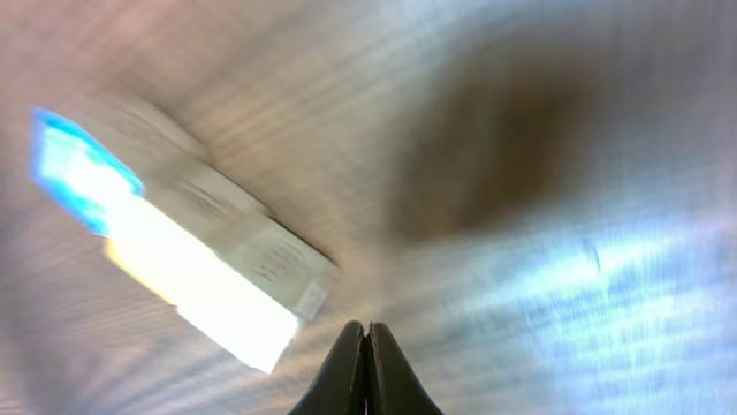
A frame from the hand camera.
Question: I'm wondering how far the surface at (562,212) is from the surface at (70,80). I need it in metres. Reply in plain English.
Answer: Measured in 3D, the distance from the surface at (70,80) to the surface at (562,212) is 0.173 metres.

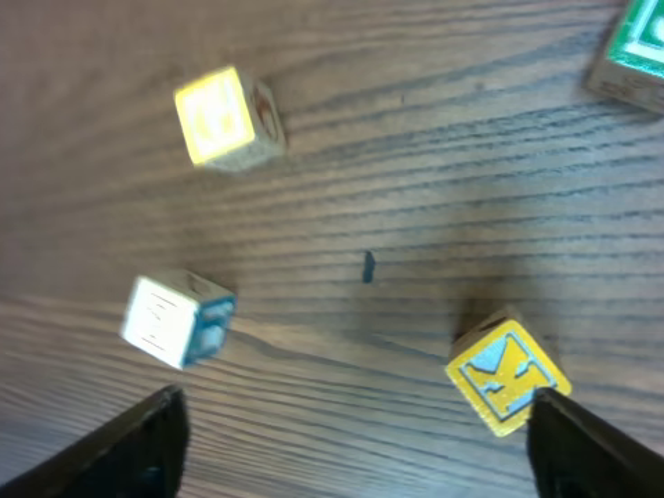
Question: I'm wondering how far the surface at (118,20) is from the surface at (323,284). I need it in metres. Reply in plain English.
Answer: Measured in 3D, the distance from the surface at (323,284) to the surface at (118,20) is 0.169 metres.

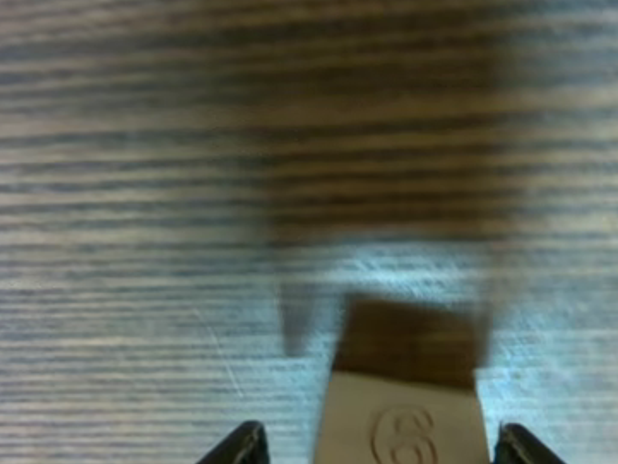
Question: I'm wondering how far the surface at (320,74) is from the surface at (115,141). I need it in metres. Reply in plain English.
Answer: Measured in 3D, the distance from the surface at (115,141) to the surface at (320,74) is 0.036 metres.

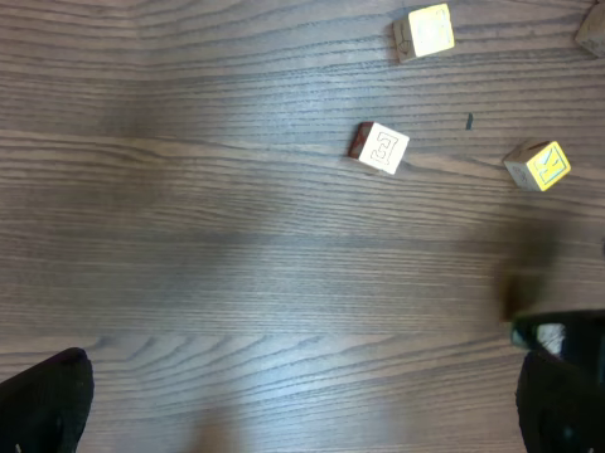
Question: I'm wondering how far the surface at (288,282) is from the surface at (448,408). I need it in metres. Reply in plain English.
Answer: Measured in 3D, the distance from the surface at (448,408) to the surface at (288,282) is 0.213 metres.

